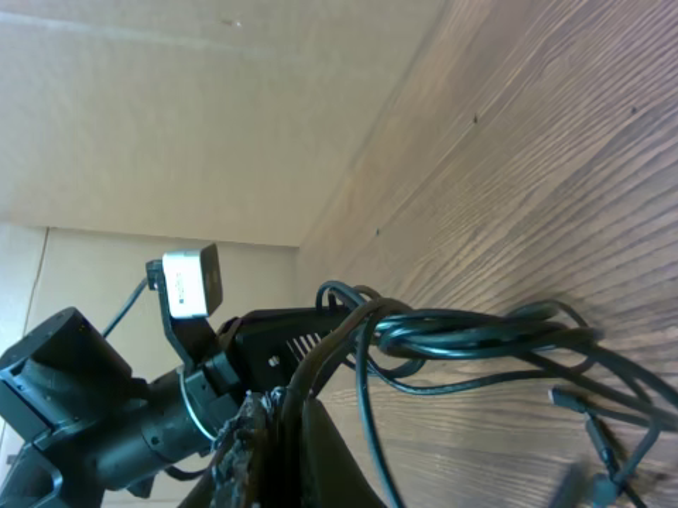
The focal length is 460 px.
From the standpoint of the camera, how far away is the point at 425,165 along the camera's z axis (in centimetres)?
53.5

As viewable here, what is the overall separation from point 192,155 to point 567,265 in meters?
0.63

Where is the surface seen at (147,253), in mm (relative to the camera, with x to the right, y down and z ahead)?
(-486, -2, 1122)

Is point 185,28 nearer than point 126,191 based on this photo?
Yes

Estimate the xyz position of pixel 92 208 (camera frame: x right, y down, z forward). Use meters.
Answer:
(-0.540, -0.101, 0.954)

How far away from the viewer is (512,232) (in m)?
0.39

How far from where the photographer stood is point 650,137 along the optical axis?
0.901 feet

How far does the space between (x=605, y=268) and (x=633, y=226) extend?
0.103 ft

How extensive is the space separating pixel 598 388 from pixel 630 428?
1.09 inches

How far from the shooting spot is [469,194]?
0.45 meters

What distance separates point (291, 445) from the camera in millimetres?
76

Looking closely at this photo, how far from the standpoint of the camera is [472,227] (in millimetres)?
439

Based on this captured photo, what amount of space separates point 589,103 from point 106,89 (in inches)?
22.77

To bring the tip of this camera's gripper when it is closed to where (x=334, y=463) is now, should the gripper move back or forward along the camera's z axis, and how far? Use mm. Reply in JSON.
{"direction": "back", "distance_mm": 29}

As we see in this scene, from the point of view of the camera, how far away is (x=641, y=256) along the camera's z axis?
27.6cm

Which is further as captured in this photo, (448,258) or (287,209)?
(287,209)

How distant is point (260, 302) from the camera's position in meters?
1.20

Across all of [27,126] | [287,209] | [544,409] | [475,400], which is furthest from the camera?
[287,209]

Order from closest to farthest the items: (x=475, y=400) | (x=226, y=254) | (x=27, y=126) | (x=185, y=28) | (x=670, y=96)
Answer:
(x=670, y=96), (x=475, y=400), (x=185, y=28), (x=27, y=126), (x=226, y=254)

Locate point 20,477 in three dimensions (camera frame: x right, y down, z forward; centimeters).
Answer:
(-20.2, 14.3, 27.2)

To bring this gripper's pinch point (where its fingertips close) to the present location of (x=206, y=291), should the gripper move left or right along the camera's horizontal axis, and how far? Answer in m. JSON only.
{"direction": "left", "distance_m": 0.072}

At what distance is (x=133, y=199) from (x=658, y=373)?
35.83 inches

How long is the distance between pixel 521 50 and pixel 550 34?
1.19 inches

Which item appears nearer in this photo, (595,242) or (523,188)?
(595,242)

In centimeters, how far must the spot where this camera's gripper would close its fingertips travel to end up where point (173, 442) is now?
22.2

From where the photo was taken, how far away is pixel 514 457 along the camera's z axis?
1.220 ft

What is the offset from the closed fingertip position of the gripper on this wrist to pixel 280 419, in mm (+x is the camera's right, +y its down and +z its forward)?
(-1, -5, -14)
